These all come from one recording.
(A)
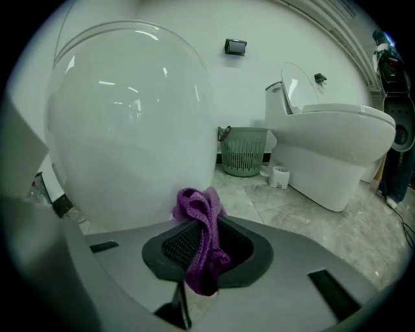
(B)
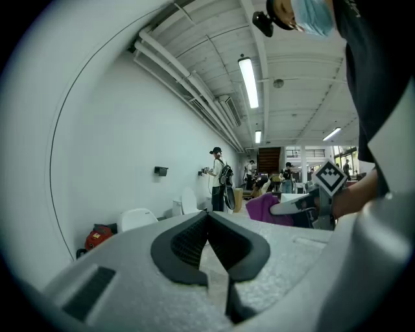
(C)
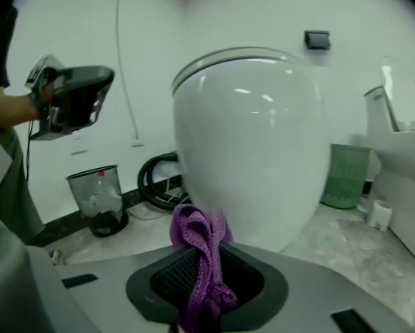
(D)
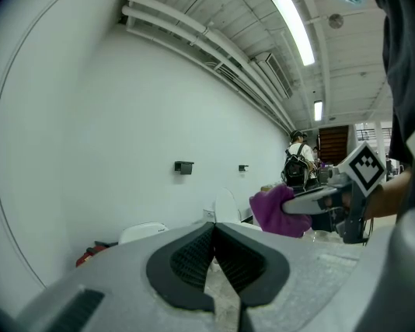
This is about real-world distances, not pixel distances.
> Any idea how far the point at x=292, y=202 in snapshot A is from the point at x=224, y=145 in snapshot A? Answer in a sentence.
From the point at x=292, y=202 in snapshot A to the point at x=224, y=145 in snapshot A it is 19 in.
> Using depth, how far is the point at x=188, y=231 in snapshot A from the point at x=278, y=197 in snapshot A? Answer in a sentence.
The 3D distance between the point at x=188, y=231 in snapshot A and the point at x=278, y=197 in snapshot A comes to 20 in.
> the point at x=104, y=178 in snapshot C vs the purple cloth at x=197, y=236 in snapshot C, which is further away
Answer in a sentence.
Of the point at x=104, y=178 in snapshot C and the purple cloth at x=197, y=236 in snapshot C, the one with the larger depth is the point at x=104, y=178 in snapshot C.
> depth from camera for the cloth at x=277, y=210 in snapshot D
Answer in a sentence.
The scene depth at the cloth at x=277, y=210 in snapshot D is 7 in.
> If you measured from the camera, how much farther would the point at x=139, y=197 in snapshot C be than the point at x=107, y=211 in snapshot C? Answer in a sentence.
Measured from the camera, the point at x=139, y=197 in snapshot C sits behind the point at x=107, y=211 in snapshot C by 11 in.
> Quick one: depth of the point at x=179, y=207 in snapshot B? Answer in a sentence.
The distance between the lens and the point at x=179, y=207 in snapshot B is 53 in.
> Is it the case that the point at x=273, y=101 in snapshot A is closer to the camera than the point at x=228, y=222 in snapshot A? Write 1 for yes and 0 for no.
0
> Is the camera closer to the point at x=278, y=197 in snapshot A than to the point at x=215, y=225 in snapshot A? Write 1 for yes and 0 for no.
0
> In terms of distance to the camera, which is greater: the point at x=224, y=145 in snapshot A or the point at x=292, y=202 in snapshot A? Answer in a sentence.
Depth comparison of the point at x=224, y=145 in snapshot A and the point at x=292, y=202 in snapshot A: the farther is the point at x=224, y=145 in snapshot A.
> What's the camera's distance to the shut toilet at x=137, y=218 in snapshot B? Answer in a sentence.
Measured from the camera, the shut toilet at x=137, y=218 in snapshot B is 31 in away.
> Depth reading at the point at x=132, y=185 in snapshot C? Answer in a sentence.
The range from the camera to the point at x=132, y=185 in snapshot C is 26 in.
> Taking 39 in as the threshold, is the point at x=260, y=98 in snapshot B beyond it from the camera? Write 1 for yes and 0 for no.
1
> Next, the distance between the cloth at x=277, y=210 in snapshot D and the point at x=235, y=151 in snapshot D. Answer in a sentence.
Taking depth into account, the cloth at x=277, y=210 in snapshot D and the point at x=235, y=151 in snapshot D are 70 in apart.
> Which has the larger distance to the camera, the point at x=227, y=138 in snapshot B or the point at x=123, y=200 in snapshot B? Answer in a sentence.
As for the point at x=227, y=138 in snapshot B and the point at x=123, y=200 in snapshot B, the farther away is the point at x=227, y=138 in snapshot B.
